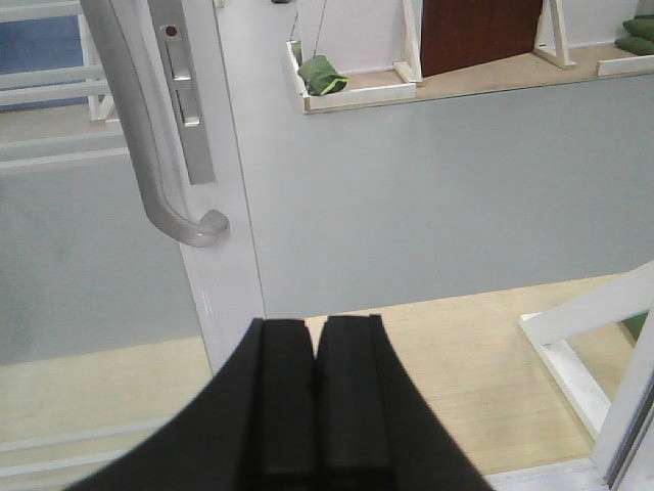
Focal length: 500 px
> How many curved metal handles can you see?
Just one.
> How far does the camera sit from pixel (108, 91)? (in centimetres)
44.1 cm
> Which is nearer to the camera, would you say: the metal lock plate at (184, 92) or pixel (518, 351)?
The metal lock plate at (184, 92)
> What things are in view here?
A gray metal handle, a narrow metal plate, white frames, gray panels, green bundles, a reddish-brown panel, a light wood-coloured surface and black gripper fingers.
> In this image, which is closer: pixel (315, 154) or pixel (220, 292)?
Pixel (220, 292)
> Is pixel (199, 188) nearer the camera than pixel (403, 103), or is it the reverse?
Pixel (199, 188)
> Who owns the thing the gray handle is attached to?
I can't tell from the photo.
